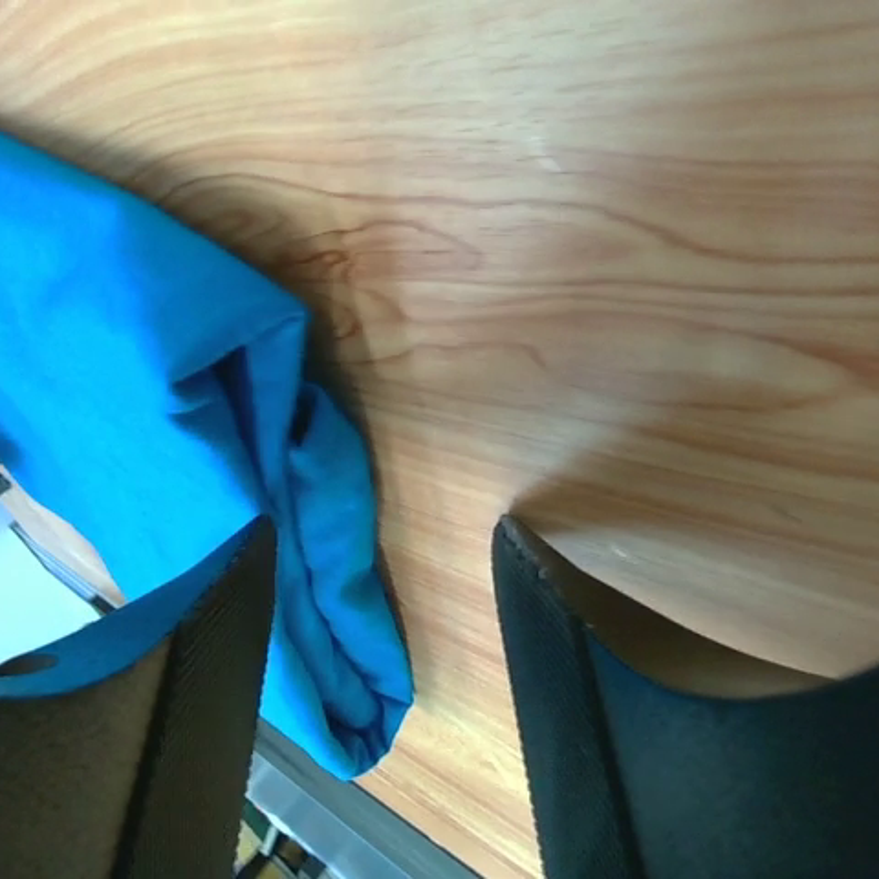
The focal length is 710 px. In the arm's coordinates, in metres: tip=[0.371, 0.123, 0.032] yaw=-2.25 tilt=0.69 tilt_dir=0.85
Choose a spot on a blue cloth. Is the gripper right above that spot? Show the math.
Blue cloth: at (119, 358)
Going straight down, the gripper lands at: (432, 486)
Offset right in the image ≈ -0.054 m
Offset up in the image ≈ 0.031 m
Image right, in the arm's axes = (cos(yaw), sin(yaw)) = (cos(-2.25), sin(-2.25)) = (-0.628, -0.778)
Image up, in the arm's axes = (-sin(yaw), cos(yaw)) = (0.778, -0.628)
Move = offset right * image right + offset up * image up = -0.054 * (-0.628, -0.778) + 0.031 * (0.778, -0.628) = (0.058, 0.023) m
Target = tip + move = (0.371, 0.123) + (0.058, 0.023) = (0.429, 0.146) m
Length of the move = sqrt(0.058^2 + 0.023^2) = 0.062 m
Lined up (within 0.02 m)? 0.062 >= 0.02, so no
